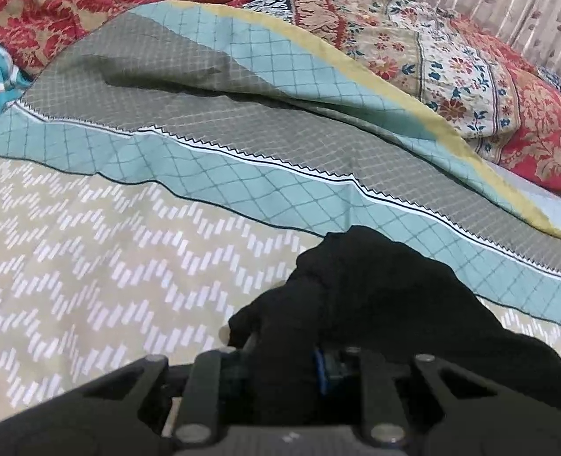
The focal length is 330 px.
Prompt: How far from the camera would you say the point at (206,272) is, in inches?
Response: 8.4 in

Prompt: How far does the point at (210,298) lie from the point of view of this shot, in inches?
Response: 7.9 in

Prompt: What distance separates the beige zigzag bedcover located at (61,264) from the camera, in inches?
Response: 7.6 in

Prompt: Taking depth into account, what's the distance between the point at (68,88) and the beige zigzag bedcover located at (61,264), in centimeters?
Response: 29.2 cm

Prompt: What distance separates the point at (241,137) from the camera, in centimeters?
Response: 33.3 cm

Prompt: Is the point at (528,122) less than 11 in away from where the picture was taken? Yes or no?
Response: no

